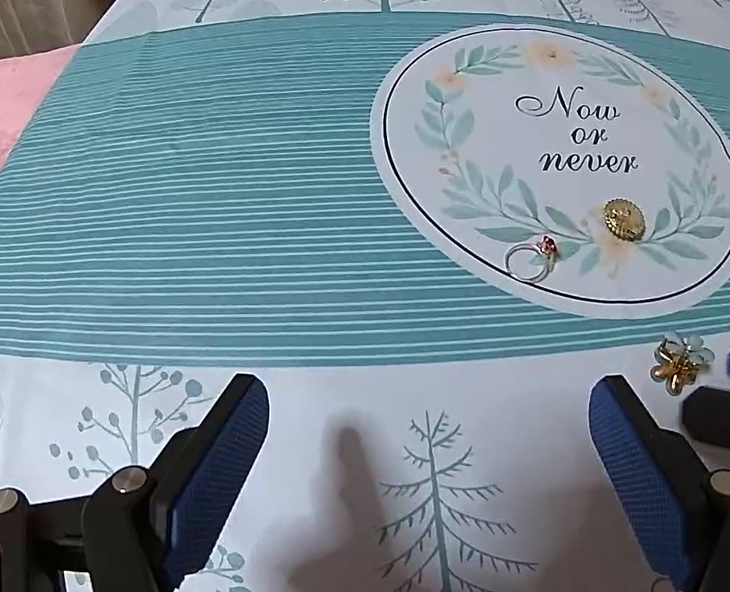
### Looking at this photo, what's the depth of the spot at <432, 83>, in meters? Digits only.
0.234

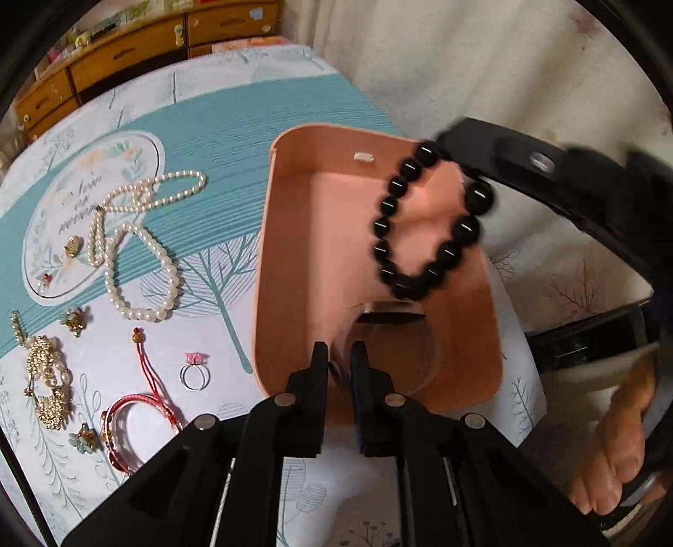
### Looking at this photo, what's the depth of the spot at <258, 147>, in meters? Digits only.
0.197

